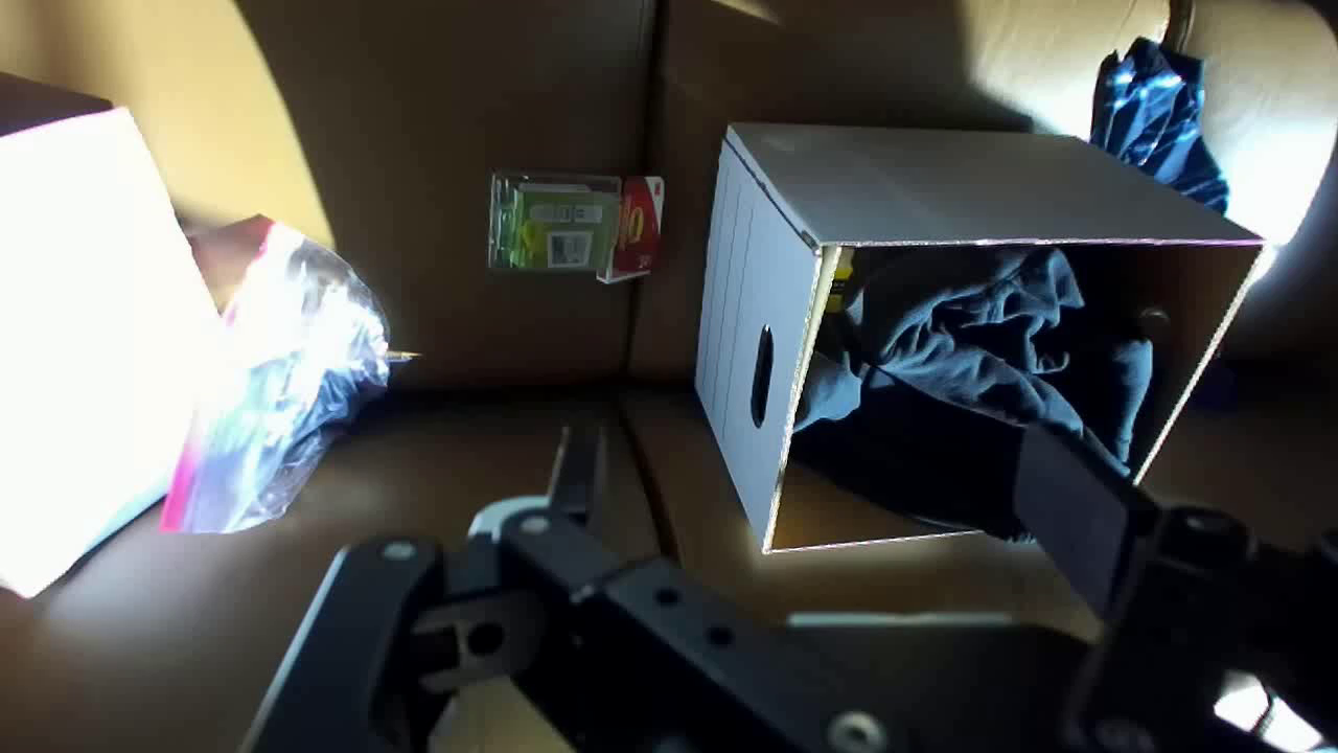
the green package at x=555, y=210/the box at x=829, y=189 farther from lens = green package
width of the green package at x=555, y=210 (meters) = 0.122
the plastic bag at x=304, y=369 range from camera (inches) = 27.2
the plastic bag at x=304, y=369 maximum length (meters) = 0.247
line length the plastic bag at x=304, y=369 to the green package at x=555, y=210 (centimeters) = 26.9
